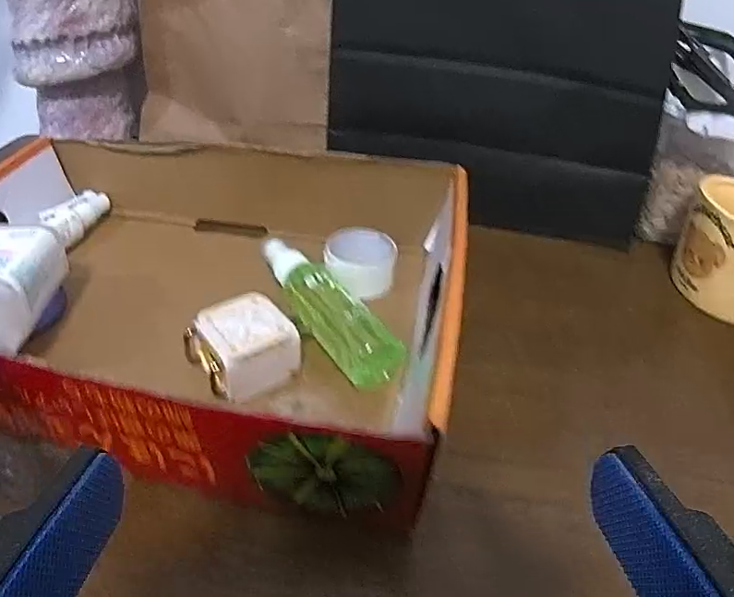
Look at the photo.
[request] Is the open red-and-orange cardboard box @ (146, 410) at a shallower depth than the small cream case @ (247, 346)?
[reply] yes
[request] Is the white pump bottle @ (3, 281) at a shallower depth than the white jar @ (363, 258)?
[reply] yes
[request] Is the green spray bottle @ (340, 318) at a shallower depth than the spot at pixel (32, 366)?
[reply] no
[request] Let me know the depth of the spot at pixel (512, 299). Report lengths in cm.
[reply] 36 cm
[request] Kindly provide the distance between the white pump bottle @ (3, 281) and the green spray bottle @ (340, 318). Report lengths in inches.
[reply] 7 in
